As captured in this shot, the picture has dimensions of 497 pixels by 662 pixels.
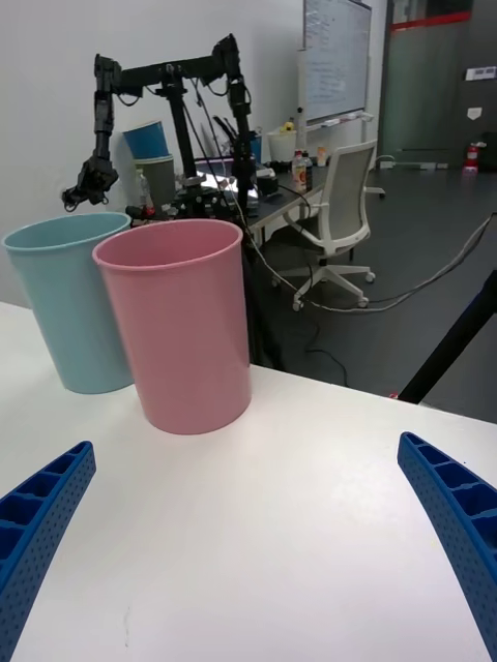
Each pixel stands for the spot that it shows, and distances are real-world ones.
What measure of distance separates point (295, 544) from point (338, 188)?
2.174 meters

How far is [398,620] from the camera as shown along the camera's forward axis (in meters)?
0.307

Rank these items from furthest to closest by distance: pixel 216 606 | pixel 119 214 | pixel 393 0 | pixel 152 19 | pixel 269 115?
pixel 393 0 → pixel 269 115 → pixel 152 19 → pixel 119 214 → pixel 216 606

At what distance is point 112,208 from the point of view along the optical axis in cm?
201.5

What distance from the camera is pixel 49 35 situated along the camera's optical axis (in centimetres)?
158.1

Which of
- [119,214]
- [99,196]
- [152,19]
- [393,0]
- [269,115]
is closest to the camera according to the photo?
[119,214]

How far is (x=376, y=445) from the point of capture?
45.9cm

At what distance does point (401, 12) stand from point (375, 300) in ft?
18.143

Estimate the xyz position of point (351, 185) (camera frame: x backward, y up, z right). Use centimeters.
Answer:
(-234.0, 86.0, 61.8)

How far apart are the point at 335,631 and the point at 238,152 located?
1.006 meters

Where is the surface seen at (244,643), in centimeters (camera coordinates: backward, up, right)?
(-30.2, -23.3, 0.0)

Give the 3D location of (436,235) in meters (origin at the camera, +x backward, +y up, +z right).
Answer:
(-3.562, 0.874, 1.691)

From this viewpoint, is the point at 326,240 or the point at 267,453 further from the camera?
the point at 326,240

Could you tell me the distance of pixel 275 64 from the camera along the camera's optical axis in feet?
10.332

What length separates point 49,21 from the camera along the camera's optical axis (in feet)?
5.155

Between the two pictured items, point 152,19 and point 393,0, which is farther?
point 393,0

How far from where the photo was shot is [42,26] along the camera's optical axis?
155.5 cm

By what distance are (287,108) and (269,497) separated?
3.696m

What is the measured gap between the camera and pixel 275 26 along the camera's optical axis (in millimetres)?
3046

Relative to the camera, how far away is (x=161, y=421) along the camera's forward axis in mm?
501

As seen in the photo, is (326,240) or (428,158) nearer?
(326,240)

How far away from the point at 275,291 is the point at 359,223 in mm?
701

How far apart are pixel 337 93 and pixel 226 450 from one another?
401.1 cm
